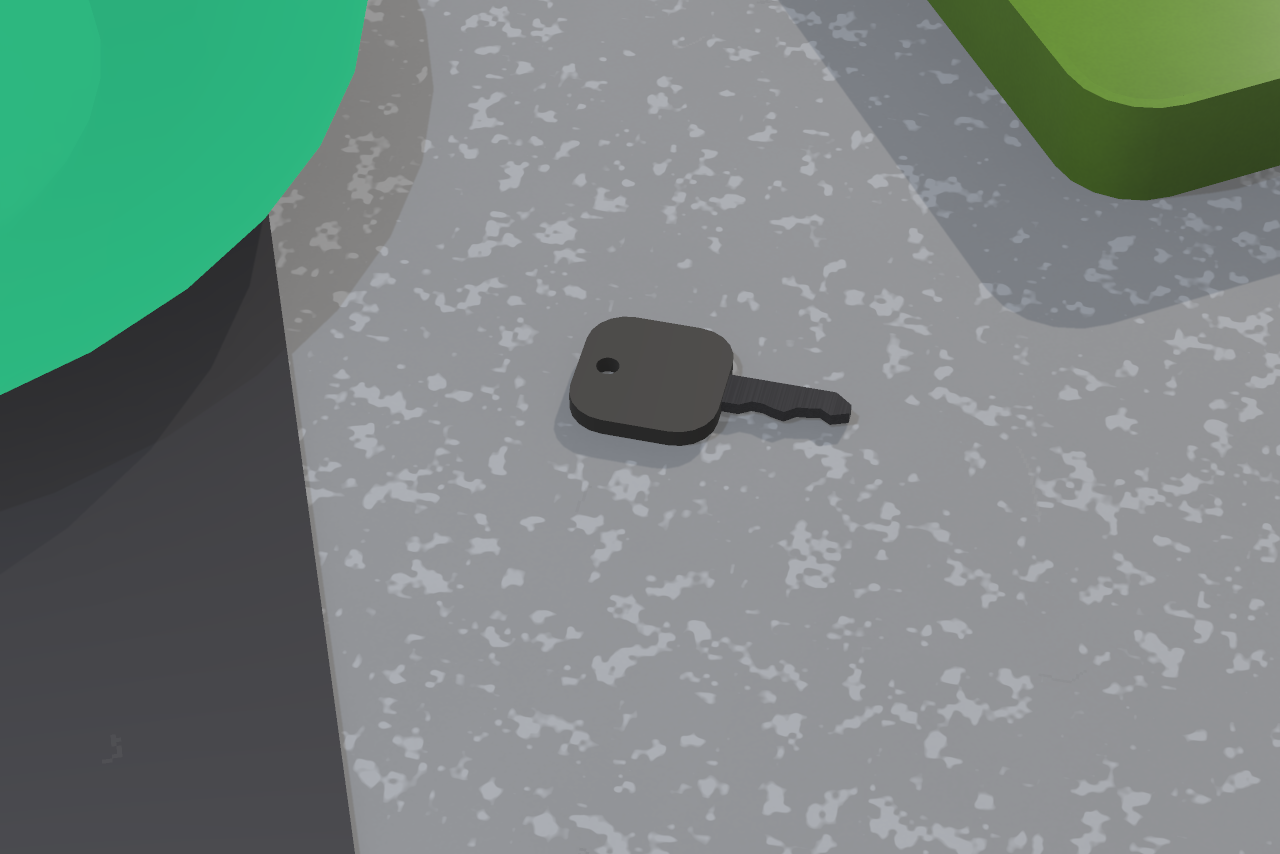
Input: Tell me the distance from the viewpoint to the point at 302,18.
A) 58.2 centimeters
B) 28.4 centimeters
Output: A
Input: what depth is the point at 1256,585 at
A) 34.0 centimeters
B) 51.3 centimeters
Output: B
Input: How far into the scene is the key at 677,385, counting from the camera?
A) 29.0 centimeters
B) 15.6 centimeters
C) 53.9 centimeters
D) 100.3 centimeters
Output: C
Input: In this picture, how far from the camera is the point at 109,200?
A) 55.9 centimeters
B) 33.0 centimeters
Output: A
